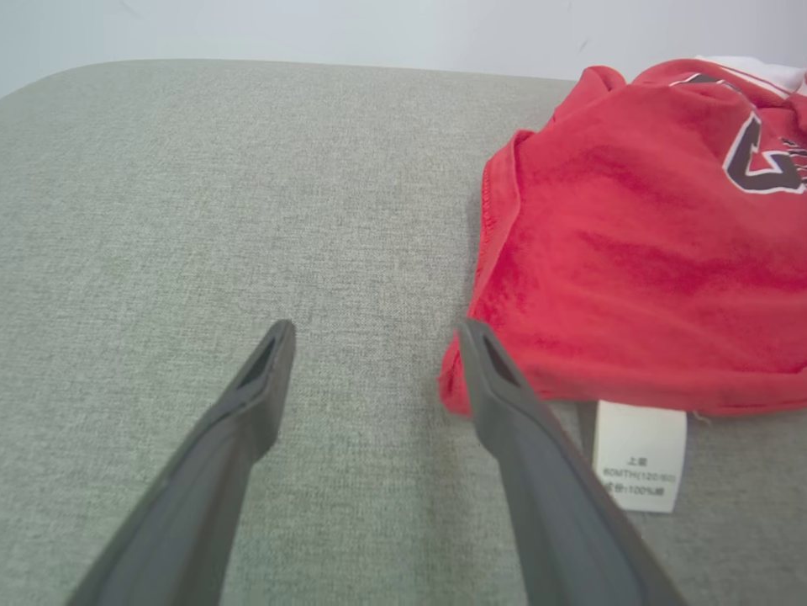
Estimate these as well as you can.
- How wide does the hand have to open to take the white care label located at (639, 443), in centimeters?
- 2.9 centimeters.
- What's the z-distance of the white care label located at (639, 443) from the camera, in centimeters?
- 13.0 centimeters.
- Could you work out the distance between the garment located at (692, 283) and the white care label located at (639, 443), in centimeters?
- 7.4 centimeters.
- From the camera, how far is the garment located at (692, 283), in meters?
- 0.157 meters.
